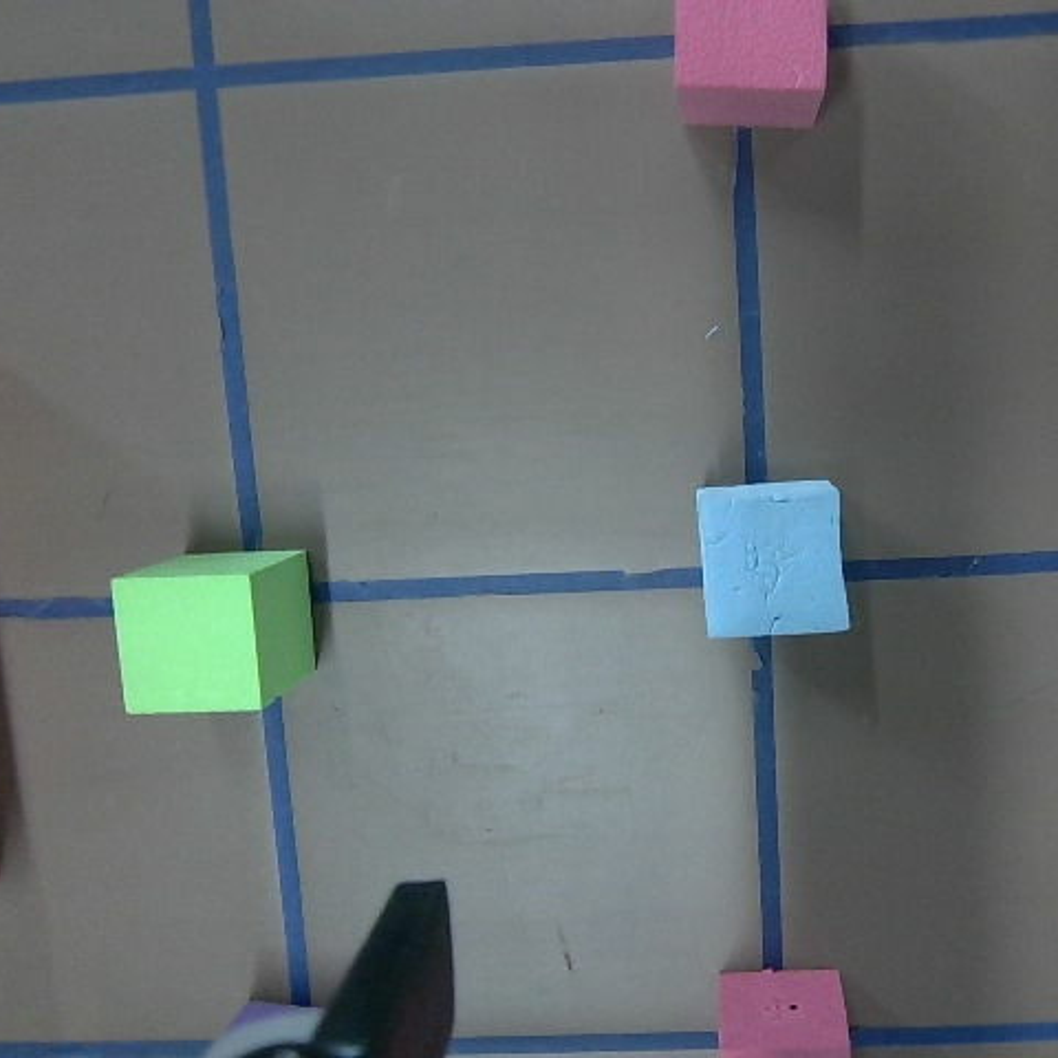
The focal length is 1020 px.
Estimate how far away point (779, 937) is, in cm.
50.7
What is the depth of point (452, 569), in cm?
48.6
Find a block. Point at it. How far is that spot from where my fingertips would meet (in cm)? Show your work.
Where the fingertips would meet: pixel (755, 898), depth: about 16.0 cm
Block: pixel (212, 627), depth: about 43.2 cm
Forward = object depth - fingertip depth = 43.2 - 16.0 = 27.2 cm
Right of the fingertips: about -21.0 cm
Down from the fingertips: about -1.6 cm
Distance = sqrt(forward^2 + right^2 + down^2) = sqrt(27.2^2 + (-21.0)^2 + (-1.6)^2) = 34.4 cm
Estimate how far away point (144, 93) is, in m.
0.459
